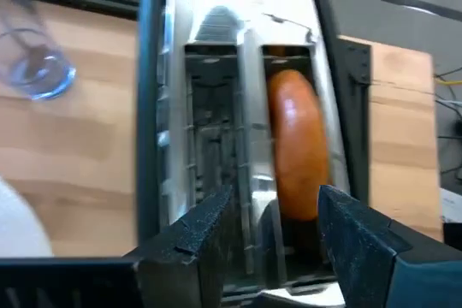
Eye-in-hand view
Relative to the jaws, the side-to-side position of the cup is 25.8 cm to the left.
In the pointing direction, the distance still to close between the jaws and the cup is 21.7 cm.
